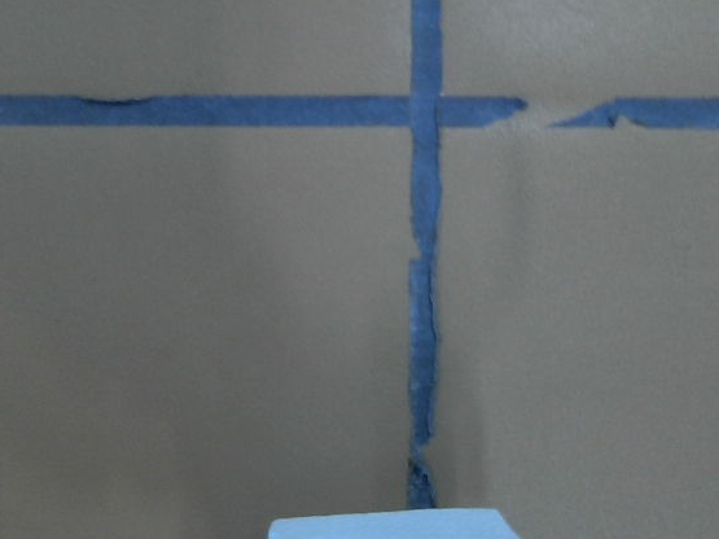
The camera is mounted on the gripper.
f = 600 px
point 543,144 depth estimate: 19.4 cm
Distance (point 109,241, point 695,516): 20.2 cm
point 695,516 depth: 18.5 cm
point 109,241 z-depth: 19.1 cm
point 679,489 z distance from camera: 18.6 cm
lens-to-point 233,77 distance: 19.6 cm
